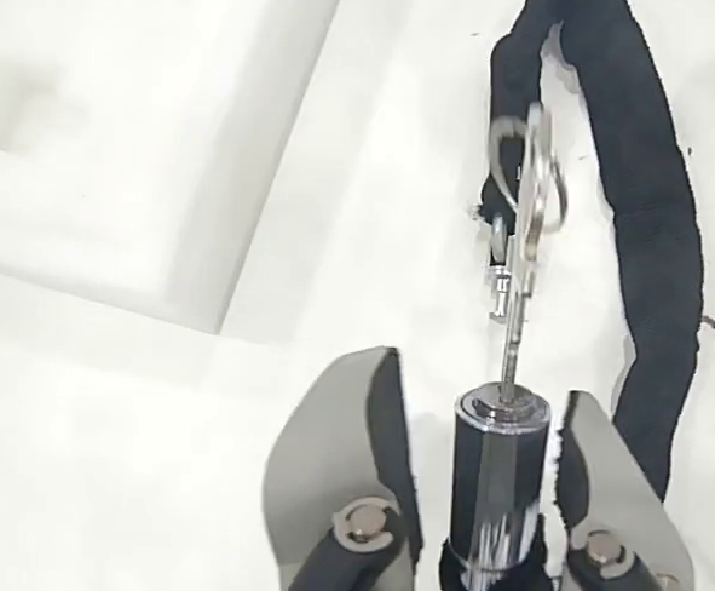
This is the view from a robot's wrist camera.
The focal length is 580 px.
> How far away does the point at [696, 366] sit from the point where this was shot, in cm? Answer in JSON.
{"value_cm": 21.6}
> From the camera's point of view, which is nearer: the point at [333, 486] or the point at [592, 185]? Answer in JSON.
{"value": "point at [333, 486]"}
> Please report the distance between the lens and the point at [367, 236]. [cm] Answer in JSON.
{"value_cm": 26.7}
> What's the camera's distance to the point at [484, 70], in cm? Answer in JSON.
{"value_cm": 27.7}
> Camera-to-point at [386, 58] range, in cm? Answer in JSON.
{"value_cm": 29.1}
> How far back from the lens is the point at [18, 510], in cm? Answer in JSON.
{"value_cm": 26.8}
